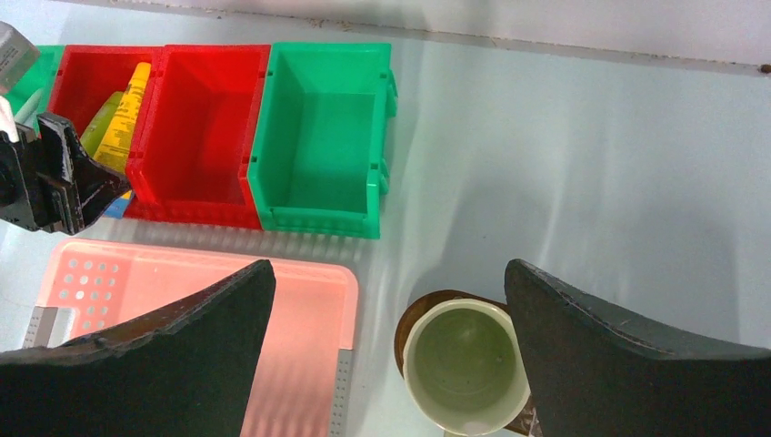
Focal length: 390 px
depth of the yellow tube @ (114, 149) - 398 mm
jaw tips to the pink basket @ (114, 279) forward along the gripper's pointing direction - 132 mm
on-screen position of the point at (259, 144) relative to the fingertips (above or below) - above
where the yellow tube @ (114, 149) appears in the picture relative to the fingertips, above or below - above
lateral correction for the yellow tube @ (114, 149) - left by 282 mm
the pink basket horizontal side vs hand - left
